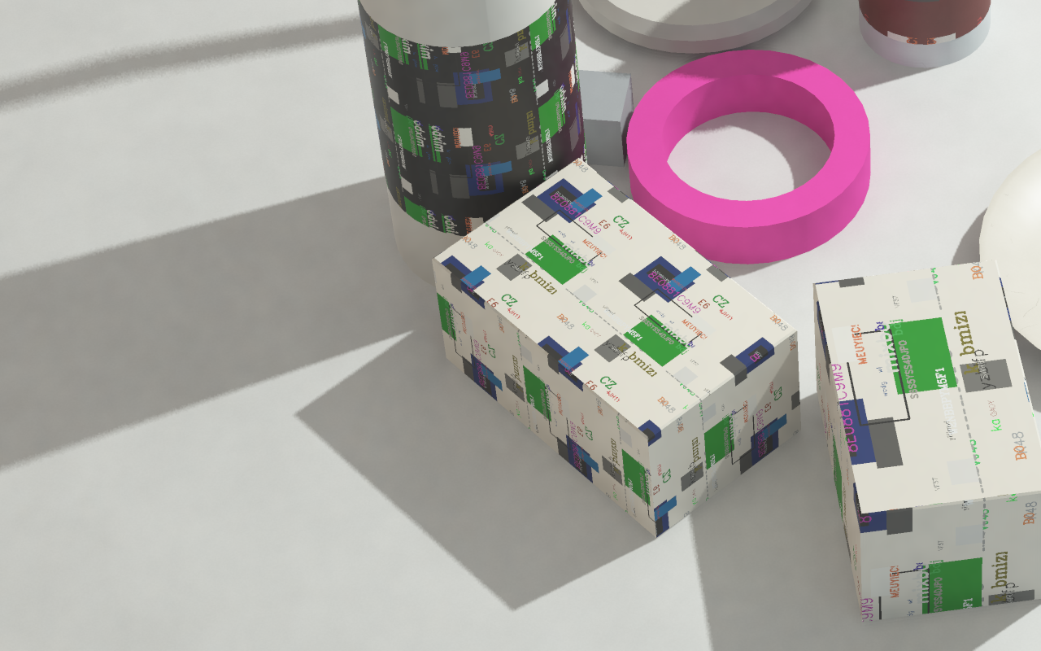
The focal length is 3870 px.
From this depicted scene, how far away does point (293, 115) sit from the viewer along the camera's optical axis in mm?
1766

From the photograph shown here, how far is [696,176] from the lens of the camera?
172.1cm

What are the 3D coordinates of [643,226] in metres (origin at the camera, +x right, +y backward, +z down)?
(0.051, -1.616, -0.041)

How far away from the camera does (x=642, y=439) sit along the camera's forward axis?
1.546 m

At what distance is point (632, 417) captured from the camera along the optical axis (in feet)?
5.083

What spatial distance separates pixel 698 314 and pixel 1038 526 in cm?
16.7

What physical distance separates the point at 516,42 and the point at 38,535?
288mm

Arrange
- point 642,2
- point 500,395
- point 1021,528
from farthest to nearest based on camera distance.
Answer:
point 642,2, point 500,395, point 1021,528

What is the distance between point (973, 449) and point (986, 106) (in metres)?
0.263

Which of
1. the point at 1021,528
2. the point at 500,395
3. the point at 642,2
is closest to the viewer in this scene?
the point at 1021,528

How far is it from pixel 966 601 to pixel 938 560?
0.032 meters

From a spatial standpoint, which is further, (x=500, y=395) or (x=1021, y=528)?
(x=500, y=395)

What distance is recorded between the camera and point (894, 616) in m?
1.554

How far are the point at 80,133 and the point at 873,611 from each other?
0.453m

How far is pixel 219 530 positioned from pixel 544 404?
14.5 cm

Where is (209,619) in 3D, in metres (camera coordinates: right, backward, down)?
(-0.127, -1.583, 0.120)

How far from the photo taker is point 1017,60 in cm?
175.1

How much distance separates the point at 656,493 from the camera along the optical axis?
1.571 metres

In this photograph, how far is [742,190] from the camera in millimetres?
1714

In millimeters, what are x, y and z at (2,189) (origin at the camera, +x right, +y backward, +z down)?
(-234, -1750, -62)

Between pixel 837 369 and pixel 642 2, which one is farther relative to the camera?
pixel 642 2

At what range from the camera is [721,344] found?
5.152 feet
